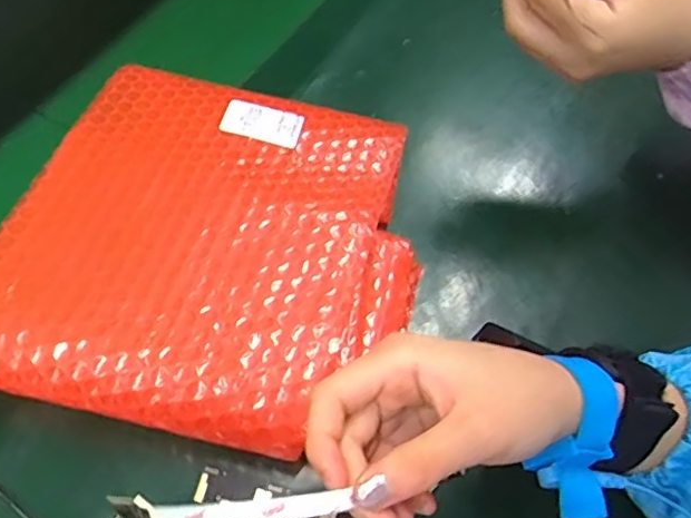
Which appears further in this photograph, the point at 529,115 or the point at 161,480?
the point at 529,115

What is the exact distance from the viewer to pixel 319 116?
1.430 ft

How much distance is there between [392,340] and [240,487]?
0.451 feet

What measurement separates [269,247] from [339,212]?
0.164 feet

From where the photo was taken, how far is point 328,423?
0.24 metres

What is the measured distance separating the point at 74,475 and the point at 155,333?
0.10 metres

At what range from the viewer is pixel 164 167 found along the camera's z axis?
1.256ft

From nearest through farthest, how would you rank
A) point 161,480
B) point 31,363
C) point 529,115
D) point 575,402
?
point 575,402
point 31,363
point 161,480
point 529,115

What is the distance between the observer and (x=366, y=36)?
0.53 metres

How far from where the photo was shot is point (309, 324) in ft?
1.13

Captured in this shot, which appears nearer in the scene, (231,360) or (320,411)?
(320,411)

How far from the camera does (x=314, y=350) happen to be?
13.15 inches

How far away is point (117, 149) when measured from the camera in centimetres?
38.4

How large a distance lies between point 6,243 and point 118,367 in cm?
9.8

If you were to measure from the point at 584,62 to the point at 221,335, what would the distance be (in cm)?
25.7

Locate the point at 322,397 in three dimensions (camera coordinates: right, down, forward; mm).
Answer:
(-9, 54, 249)

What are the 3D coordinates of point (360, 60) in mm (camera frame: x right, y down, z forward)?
(11, -164, 528)

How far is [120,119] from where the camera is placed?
40.0cm

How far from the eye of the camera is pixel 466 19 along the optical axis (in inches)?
22.23

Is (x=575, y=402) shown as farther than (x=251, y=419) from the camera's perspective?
No

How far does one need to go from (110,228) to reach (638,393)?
0.916 ft

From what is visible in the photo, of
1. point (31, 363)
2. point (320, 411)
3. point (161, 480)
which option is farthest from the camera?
point (161, 480)

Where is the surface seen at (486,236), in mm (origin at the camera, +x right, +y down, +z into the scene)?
(96, -15, 446)
